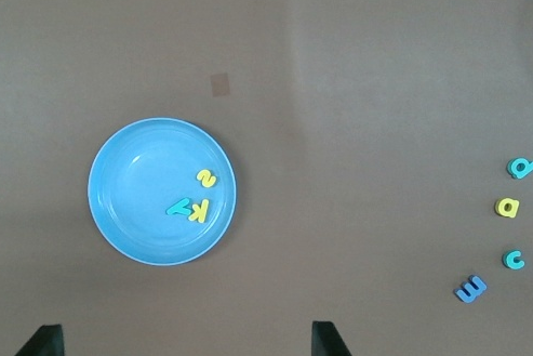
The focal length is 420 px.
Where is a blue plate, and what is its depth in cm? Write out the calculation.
Location: (146, 189)
Endpoints: (88, 191), (236, 191)
Span in pixels = 236 - 88 = 148 px
Actual span: about 19.9 cm
Depth = focal length * actual span / span in pixels = 420 * 19.9 / 148 = 56.5 cm
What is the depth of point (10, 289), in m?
0.604
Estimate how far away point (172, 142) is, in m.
0.572
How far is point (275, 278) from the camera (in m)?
0.583
